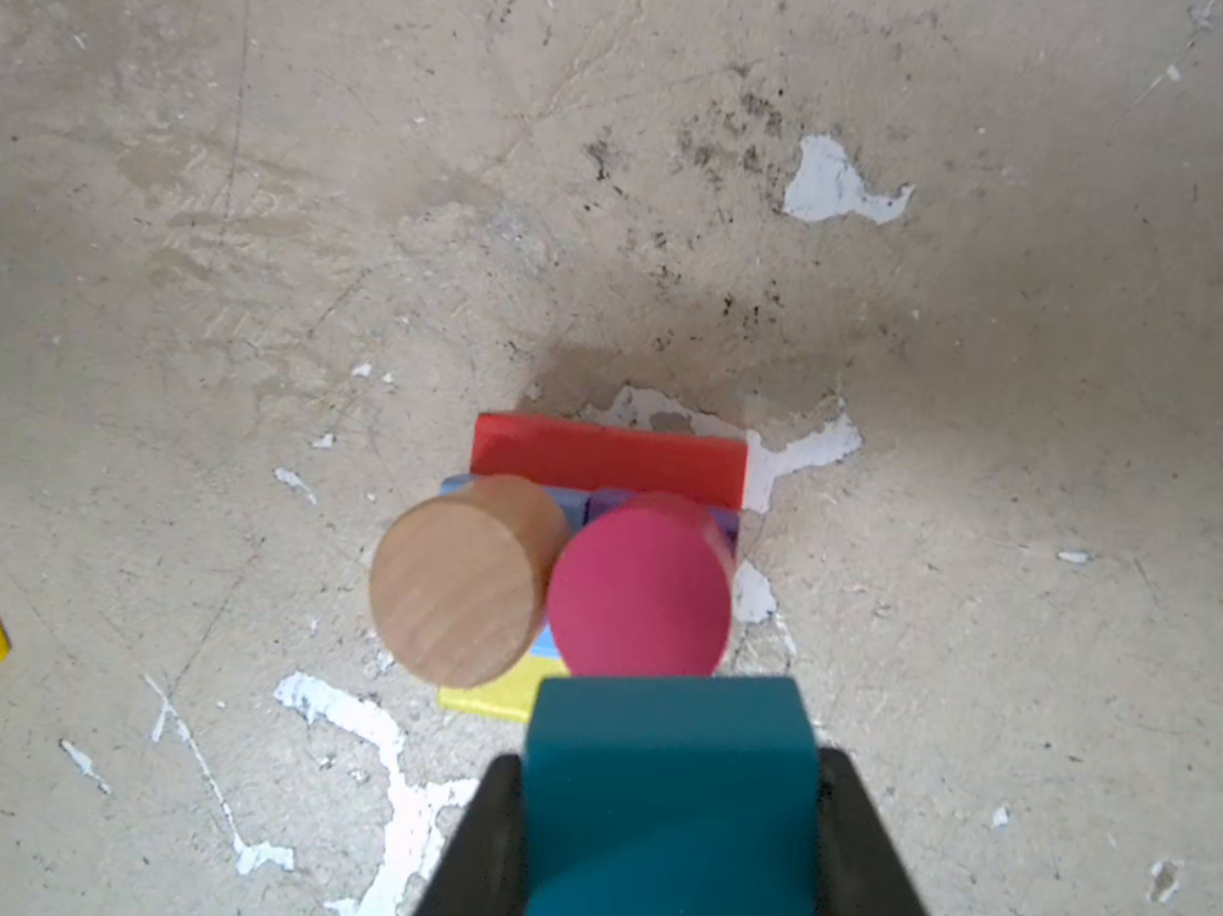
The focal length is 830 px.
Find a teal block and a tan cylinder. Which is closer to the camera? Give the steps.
Teal block: pixel (668, 766), depth ~ 8.4 cm
Tan cylinder: pixel (464, 558), depth ~ 13.4 cm
Depths: 8.4 < 13.4
Closer: teal block
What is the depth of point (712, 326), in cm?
20.8
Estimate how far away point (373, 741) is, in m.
0.21
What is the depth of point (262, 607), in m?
0.21
